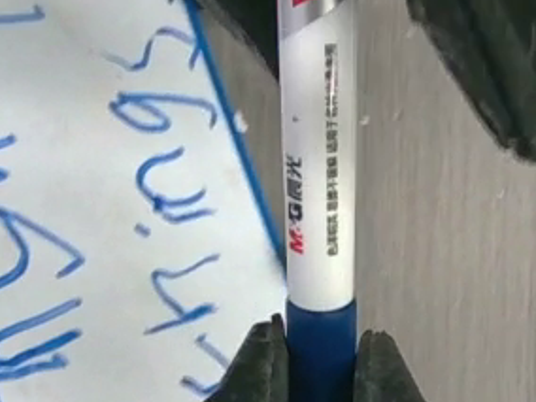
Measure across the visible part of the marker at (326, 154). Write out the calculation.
Real size ≈ 1.0 cm
Edges: (283, 156), (357, 154)
Size in pixels = √((357 - 283)² + (156 - 154)²) = 74 px
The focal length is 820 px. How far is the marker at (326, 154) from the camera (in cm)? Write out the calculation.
Depth = focal length × real size / size in pixels = 820 × 1.0 / 74 = 11.1 cm
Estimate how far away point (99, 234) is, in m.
0.317
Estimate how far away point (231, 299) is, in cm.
36.1
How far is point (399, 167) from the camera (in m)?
0.415
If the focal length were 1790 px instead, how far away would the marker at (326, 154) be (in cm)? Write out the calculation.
Depth = focal length × real size / size in pixels = 1790 × 1.0 / 74 = 24.2 cm
